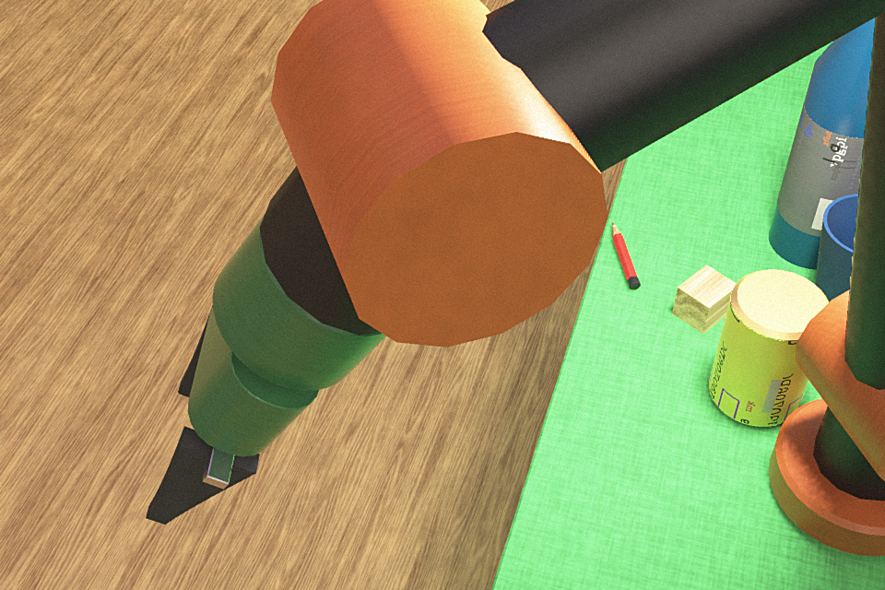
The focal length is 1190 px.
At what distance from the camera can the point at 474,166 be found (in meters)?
0.388

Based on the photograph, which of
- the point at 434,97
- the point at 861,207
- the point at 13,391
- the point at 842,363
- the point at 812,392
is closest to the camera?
the point at 434,97

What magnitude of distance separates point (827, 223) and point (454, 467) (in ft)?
3.046

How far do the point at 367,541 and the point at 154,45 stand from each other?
135.2 centimetres

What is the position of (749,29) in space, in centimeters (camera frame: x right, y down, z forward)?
(11.7, -10.1, 45.3)

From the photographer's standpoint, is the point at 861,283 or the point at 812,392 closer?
the point at 861,283

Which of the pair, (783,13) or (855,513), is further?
(855,513)

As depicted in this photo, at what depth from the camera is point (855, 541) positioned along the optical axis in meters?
0.856

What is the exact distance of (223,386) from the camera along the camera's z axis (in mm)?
509

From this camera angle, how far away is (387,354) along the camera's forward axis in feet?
6.451

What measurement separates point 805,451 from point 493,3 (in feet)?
6.520

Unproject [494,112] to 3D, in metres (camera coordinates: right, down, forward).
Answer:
(0.017, -0.060, 0.391)

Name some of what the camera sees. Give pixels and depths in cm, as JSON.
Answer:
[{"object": "block", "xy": [703, 299], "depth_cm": 100.6}]

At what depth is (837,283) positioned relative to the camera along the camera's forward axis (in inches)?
39.40

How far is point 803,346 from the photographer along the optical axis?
2.757ft

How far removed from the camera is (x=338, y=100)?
1.370 feet

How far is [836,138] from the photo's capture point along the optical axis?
97.8cm

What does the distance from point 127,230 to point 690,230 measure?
1.331 metres
